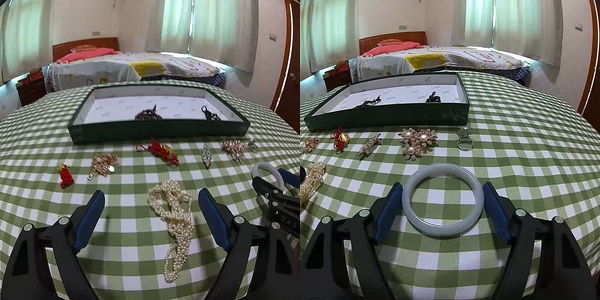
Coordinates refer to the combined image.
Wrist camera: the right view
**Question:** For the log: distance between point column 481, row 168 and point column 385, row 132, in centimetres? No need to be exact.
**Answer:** 14

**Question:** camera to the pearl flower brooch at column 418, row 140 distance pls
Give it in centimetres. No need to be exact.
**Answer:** 16

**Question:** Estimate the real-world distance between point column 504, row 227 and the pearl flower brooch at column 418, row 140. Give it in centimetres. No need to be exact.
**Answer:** 13

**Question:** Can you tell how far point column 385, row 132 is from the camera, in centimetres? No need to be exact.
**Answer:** 19

